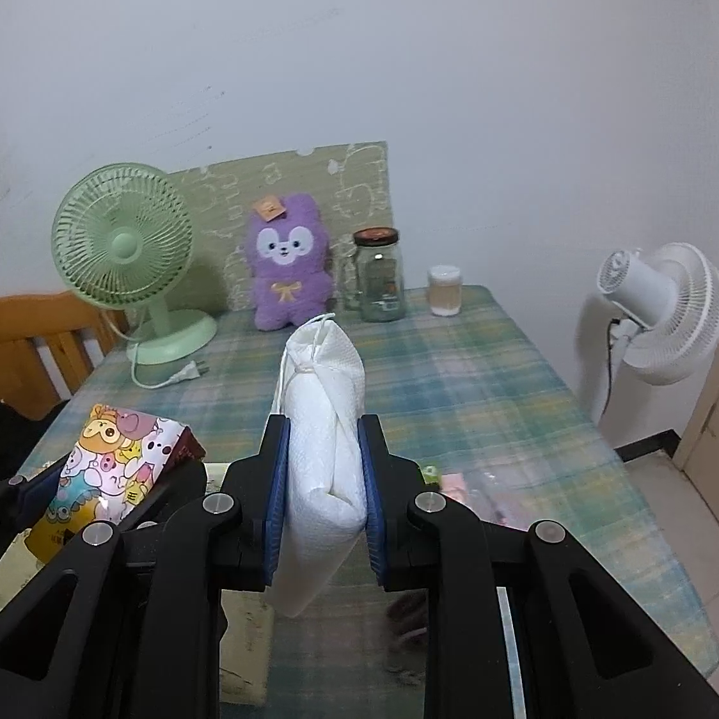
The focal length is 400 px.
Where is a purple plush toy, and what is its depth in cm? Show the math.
Pixel: (286, 249)
Edge pixels: (250, 266), (325, 256)
Size in pixels = sqrt((325 - 250)^2 + (266 - 256)^2) = 76 px
Actual size: about 12.4 cm
Distance from the camera = focal length * actual size / size in pixels = 400 * 12.4 / 76 = 65.3 cm
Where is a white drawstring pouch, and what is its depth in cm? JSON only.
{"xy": [318, 391], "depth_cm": 12.1}
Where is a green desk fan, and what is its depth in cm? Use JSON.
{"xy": [123, 226], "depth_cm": 47.5}
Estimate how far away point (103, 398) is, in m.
0.525
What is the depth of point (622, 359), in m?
0.613
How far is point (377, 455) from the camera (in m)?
0.098
